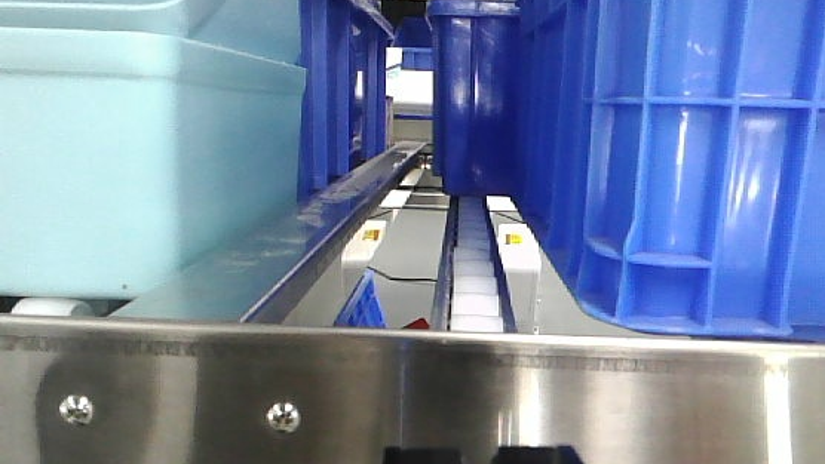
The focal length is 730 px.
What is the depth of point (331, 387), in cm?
20.5
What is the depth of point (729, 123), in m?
0.25
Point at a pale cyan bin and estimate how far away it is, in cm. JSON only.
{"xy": [150, 144], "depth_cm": 27.7}
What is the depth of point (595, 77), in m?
0.28
